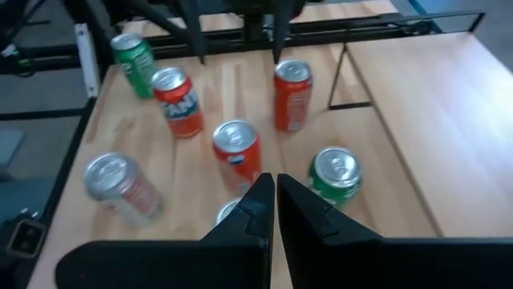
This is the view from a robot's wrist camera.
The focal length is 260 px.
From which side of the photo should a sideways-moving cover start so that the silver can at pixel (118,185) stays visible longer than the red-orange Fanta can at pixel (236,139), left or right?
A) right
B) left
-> A
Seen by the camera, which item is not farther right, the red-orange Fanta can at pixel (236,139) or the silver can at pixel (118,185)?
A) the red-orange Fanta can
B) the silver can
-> B
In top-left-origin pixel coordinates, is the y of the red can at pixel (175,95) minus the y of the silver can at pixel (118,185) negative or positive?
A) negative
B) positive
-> A
